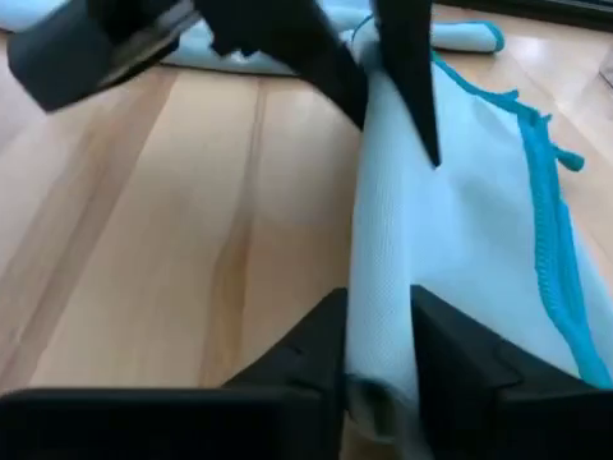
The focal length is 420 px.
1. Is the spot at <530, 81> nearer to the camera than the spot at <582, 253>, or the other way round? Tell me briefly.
Going with the spot at <582, 253>.
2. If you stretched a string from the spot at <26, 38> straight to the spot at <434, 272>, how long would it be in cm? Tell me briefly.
Roughly 13.1 cm in a straight line.
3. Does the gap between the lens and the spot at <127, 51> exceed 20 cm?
No.
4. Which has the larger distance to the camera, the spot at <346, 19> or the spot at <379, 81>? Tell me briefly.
It's the spot at <346, 19>.
